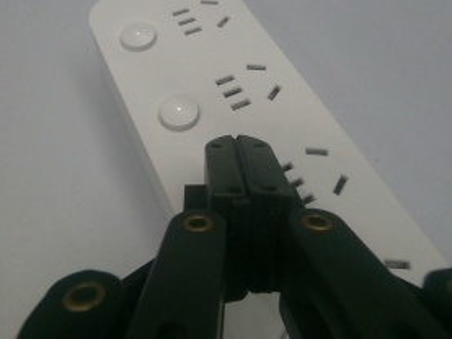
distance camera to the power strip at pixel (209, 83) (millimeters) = 135
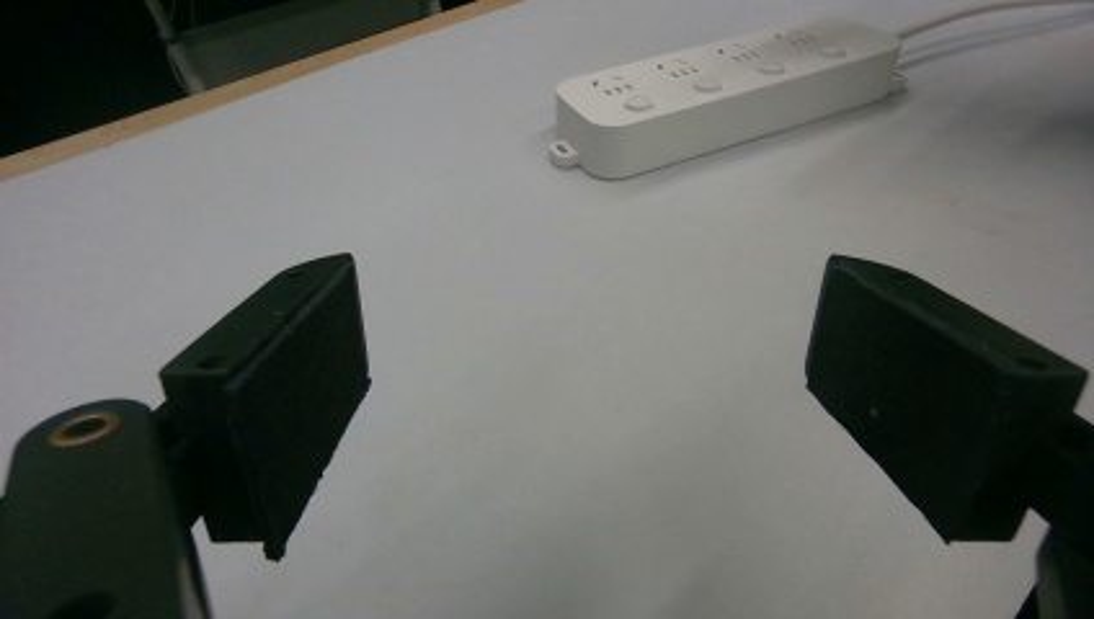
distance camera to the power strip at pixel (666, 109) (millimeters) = 286
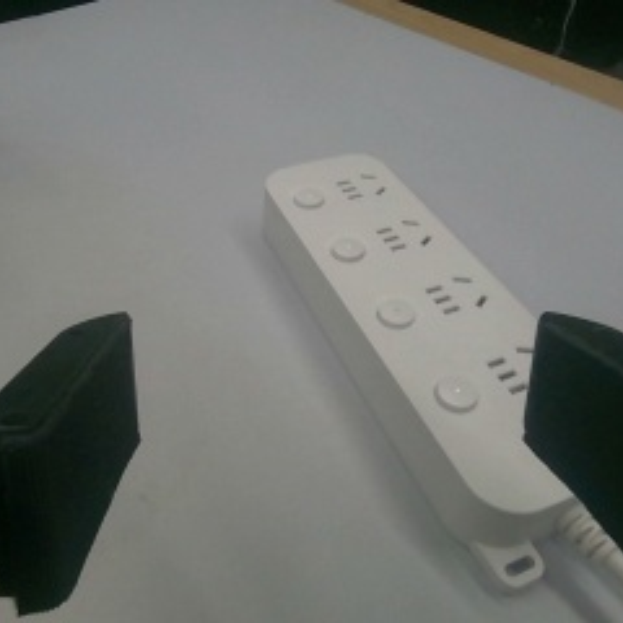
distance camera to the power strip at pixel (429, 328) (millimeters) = 218
